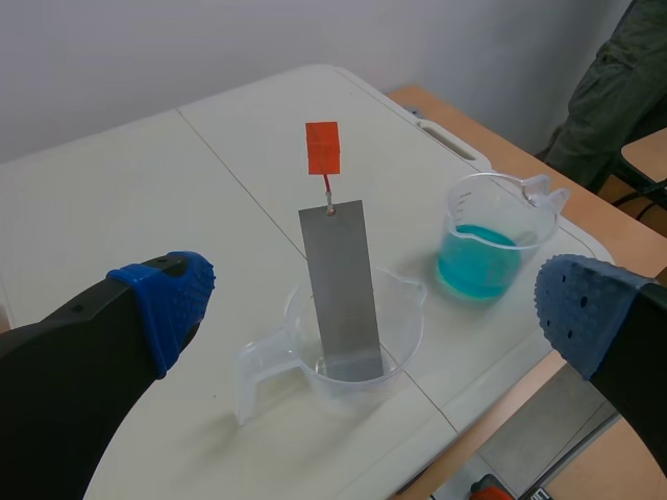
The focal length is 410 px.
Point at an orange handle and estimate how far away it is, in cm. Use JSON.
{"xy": [323, 150], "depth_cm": 27.0}
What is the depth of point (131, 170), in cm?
49.6
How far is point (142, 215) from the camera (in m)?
0.450
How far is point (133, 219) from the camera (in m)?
0.446
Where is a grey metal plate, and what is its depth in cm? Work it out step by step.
Location: (340, 286)
Endpoints: (312, 297), (372, 289)
Size in pixels = sqrt((372 - 312)^2 + (297 - 289)^2) = 61 px
Actual size: about 4.4 cm
Distance from the camera = focal length * actual size / size in pixels = 410 * 4.4 / 61 = 29.6 cm
